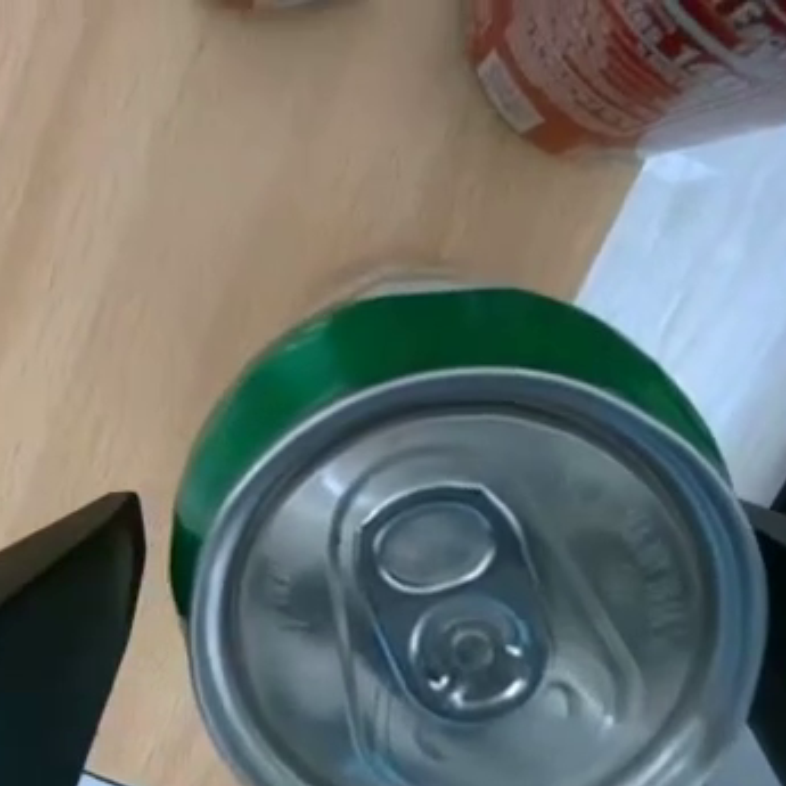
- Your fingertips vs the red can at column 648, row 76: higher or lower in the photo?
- The fingertips are lower in the photo.
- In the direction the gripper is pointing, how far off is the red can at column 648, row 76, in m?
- Looks like 0.021 m.
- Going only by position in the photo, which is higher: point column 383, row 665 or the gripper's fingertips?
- The gripper's fingertips are higher in the photo.
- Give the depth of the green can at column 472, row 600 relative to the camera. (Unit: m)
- I'd estimate 0.078 m.
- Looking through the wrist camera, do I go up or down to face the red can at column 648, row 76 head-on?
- Move up in the image.
